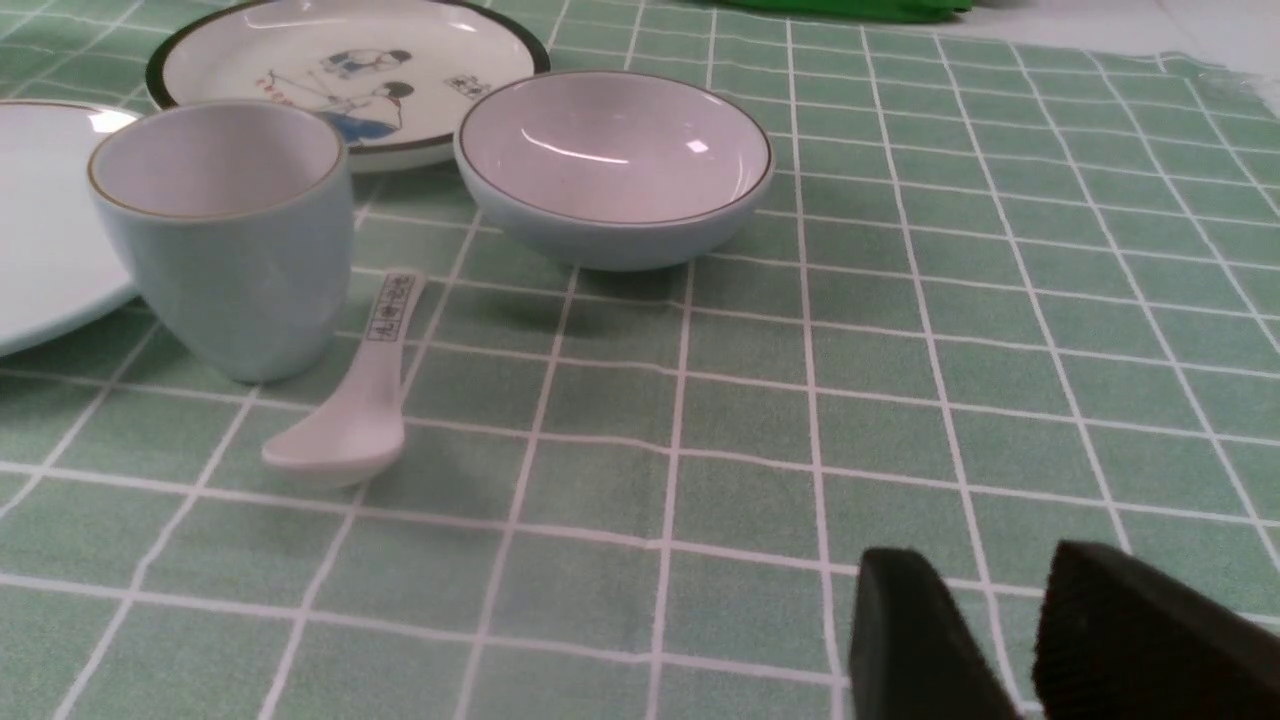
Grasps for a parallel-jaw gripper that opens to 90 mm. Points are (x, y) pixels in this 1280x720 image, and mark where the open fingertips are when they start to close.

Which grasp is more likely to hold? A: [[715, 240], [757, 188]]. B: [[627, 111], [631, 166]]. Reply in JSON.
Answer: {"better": "B", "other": "finger_hits_object"}

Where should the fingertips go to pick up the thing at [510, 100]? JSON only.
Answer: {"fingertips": [[655, 201], [812, 207]]}

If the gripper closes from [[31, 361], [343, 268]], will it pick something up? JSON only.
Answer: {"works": false, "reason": "finger_hits_object"}

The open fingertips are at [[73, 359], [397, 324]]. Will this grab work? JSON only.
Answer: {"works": false, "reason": "slips"}

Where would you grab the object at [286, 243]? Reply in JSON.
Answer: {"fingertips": [[87, 263], [383, 211]]}

